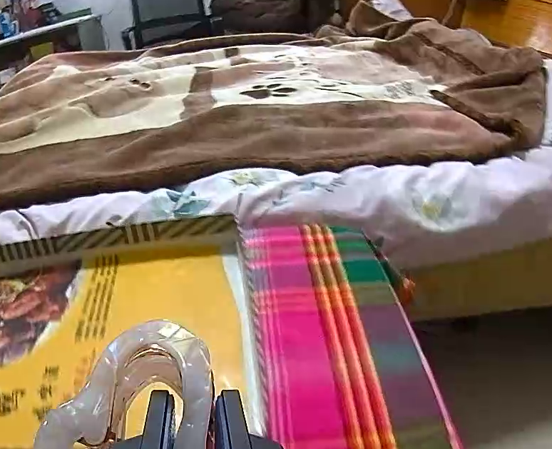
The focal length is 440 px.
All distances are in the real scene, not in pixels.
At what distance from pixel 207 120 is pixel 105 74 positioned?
23.92 inches

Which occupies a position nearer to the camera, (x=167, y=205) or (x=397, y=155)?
(x=167, y=205)

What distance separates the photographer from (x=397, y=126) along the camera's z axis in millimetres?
853

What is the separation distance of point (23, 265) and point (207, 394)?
0.358 m

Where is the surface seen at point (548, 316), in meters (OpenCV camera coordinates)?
(0.762, 0.209, 1.020)

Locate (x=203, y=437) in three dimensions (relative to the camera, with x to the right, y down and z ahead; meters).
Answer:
(-0.017, 0.053, 0.099)

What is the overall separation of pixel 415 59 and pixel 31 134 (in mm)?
1219

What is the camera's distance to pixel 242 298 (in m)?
0.345

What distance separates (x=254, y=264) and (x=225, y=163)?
32.8 cm

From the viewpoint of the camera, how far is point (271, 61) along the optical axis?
1.429 meters

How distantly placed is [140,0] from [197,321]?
255.5 centimetres

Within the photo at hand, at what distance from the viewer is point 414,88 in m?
1.122

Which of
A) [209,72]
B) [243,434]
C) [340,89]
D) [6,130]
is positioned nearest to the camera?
[243,434]

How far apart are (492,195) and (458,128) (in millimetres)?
254

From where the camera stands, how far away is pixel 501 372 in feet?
2.878

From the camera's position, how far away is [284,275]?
1.226 ft

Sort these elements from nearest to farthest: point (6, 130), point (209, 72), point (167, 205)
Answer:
point (167, 205) → point (6, 130) → point (209, 72)

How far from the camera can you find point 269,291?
1.168 ft

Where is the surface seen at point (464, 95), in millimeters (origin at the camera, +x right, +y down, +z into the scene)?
(481, -333, 1004)

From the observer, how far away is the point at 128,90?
3.381 feet

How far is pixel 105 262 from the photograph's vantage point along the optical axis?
39.1cm

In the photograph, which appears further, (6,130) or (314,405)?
(6,130)

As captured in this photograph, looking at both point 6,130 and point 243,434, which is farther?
point 6,130
